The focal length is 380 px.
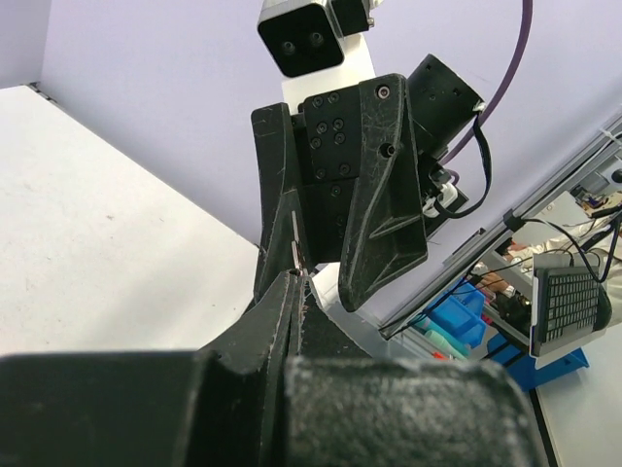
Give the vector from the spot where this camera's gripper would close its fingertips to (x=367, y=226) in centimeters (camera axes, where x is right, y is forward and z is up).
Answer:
(3.2, 2.3, 2.2)

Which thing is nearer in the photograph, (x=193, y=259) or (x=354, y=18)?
(x=354, y=18)

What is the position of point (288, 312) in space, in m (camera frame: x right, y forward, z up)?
(-0.006, 0.102, -0.020)

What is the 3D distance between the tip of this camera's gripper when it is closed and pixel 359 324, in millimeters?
802

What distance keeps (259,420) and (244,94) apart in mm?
811

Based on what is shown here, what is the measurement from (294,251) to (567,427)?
286.8 centimetres

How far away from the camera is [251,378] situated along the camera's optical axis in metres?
0.05

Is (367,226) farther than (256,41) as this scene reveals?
No

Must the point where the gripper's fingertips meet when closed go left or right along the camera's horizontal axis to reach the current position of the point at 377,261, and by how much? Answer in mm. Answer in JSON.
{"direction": "right", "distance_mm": 38}

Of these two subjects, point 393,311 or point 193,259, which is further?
point 393,311

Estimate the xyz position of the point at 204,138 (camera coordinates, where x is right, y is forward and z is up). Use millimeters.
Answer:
(-236, 863, 224)

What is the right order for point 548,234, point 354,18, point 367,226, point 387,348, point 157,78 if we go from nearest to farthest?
1. point 367,226
2. point 354,18
3. point 548,234
4. point 157,78
5. point 387,348

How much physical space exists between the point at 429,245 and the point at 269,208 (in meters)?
0.70

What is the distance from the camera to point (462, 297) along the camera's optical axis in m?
1.20

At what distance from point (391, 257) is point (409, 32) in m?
0.59

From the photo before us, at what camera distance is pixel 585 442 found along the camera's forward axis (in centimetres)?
215.2

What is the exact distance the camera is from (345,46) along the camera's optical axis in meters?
0.22

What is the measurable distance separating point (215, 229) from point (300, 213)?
0.67 m

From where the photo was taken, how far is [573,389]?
7.908 ft

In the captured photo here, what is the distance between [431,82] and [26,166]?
75.0 cm

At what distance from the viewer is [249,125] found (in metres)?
0.82

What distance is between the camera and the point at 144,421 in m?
0.03

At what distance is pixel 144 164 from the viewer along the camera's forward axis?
0.94m

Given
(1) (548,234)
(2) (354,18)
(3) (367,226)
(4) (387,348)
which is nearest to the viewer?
(3) (367,226)

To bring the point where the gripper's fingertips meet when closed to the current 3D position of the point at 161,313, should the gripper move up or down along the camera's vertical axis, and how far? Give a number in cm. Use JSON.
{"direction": "down", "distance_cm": 11.1}

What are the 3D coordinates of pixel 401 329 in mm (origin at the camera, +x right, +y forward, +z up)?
(226, 929, -222)

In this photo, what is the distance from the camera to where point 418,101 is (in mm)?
266
